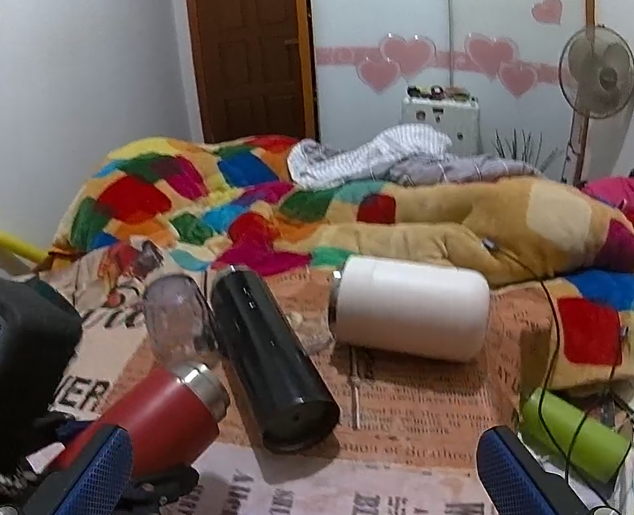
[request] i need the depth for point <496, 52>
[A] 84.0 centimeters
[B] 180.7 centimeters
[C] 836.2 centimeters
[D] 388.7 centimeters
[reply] B
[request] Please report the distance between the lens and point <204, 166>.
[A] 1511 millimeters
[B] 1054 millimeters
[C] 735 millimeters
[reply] B
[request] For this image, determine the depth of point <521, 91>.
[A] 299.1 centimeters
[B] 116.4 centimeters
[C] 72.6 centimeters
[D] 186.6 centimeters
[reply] D
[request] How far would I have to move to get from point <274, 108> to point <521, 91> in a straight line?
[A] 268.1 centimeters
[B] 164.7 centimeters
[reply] B
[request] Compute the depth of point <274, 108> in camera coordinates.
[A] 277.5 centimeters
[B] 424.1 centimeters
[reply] A
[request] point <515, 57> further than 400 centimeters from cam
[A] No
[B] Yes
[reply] A
